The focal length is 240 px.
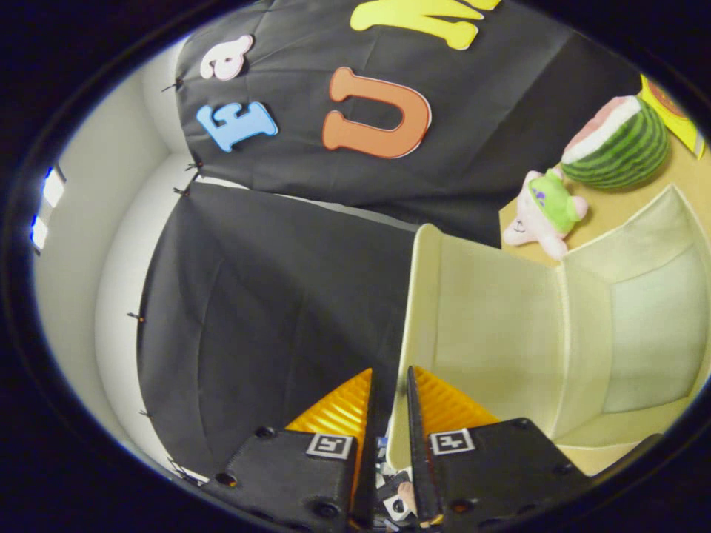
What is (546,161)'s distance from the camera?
1.374 feet

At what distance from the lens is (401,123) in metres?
0.52

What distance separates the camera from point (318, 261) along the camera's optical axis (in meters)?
0.79

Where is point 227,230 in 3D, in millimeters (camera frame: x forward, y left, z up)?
(788, 484, 152)

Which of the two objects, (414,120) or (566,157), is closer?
(566,157)

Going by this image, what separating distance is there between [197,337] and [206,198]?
0.64m

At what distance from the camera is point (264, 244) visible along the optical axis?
78.7 cm

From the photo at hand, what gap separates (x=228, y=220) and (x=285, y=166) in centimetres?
31.5

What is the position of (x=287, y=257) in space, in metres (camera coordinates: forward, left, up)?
(0.782, 0.229, 0.033)

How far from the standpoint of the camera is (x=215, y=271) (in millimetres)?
726

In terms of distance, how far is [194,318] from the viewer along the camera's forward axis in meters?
0.65

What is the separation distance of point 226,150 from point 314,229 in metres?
0.57

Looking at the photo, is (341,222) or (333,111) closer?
(333,111)

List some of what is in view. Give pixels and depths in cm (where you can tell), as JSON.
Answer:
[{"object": "cream storage box", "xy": [653, 333]}, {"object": "green hat", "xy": [549, 211], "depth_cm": 32.5}, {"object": "watermelon plush", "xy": [616, 144]}, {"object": "white wall", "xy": [90, 244]}, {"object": "yellow card", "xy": [672, 110]}, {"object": "tabletop", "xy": [702, 174]}]

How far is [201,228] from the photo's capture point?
776 mm

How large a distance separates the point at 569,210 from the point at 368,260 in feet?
2.09

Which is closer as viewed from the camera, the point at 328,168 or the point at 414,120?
the point at 414,120

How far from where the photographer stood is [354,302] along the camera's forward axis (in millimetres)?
762
